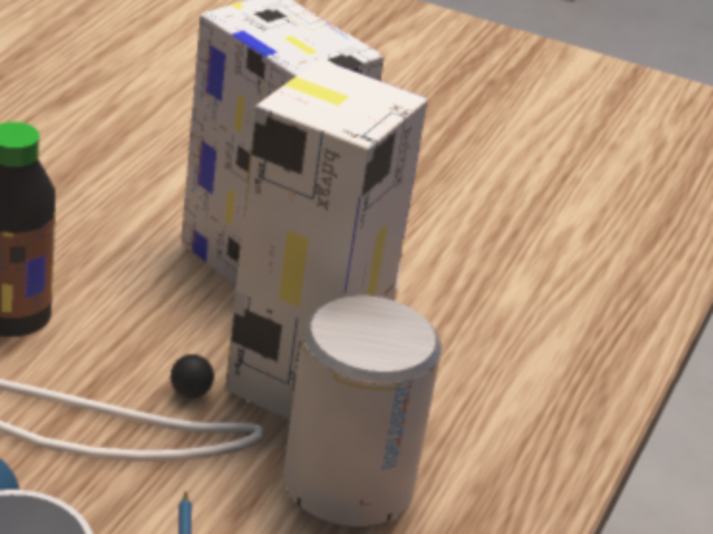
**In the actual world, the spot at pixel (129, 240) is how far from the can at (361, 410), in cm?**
31.2 centimetres

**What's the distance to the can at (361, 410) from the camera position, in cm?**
90.8 centimetres

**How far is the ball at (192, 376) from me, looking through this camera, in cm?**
101.6 centimetres

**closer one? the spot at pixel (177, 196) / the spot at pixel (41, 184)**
The spot at pixel (41, 184)

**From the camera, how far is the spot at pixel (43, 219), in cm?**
102.1 centimetres

